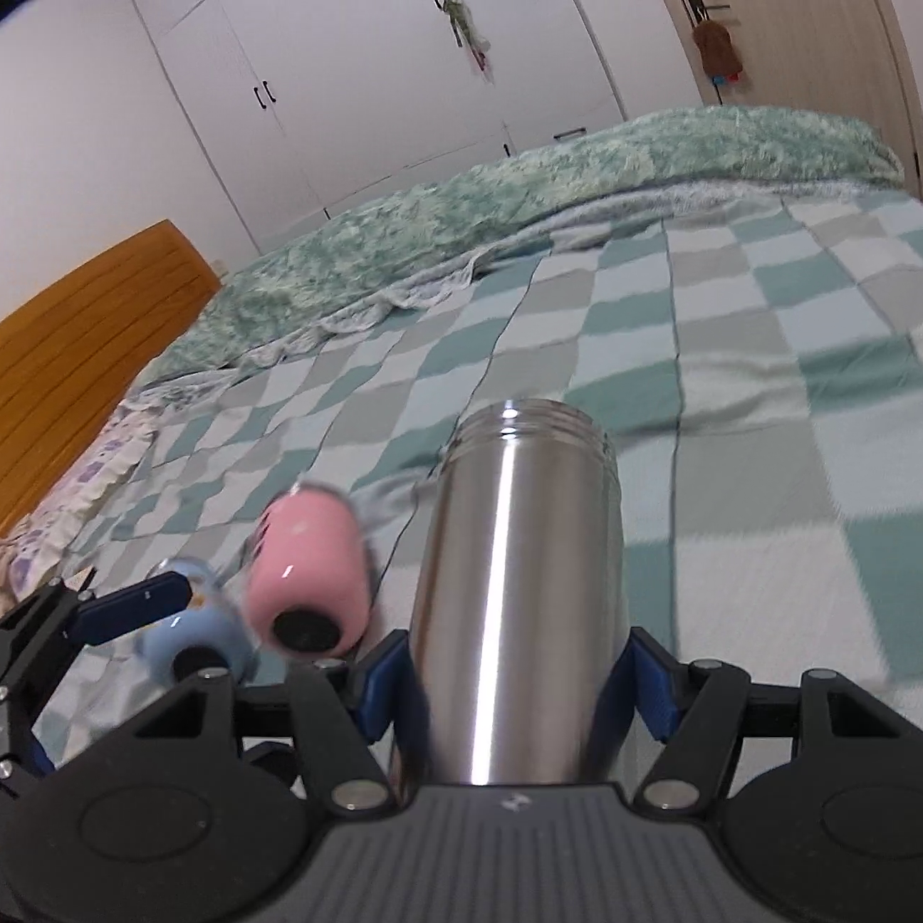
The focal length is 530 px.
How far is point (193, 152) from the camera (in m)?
1.67
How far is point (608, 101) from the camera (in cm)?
148.5
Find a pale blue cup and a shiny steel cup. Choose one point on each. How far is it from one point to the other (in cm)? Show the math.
Pale blue cup: pixel (196, 641), depth ≈ 31.0 cm
Shiny steel cup: pixel (517, 570), depth ≈ 12.1 cm
Offset in the image plane ≈ 23.6 cm
Depth offset = 31.0 - 12.1 = 18.9 cm
Straight-line distance = √(offset in the image plane² + depth offset²) = √(23.6² + 18.9²) = 30.2 cm
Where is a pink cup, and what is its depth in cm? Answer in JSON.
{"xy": [310, 570], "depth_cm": 29.9}
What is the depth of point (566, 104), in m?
1.52
